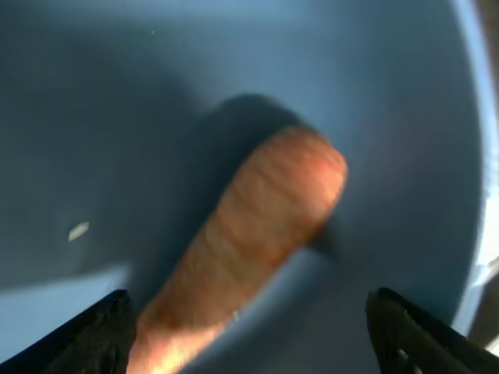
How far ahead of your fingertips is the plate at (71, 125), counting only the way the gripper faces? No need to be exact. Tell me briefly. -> 23 millimeters ahead.
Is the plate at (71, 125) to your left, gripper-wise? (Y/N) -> Y
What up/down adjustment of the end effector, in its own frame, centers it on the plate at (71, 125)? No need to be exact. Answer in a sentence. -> Go 46 millimeters up.
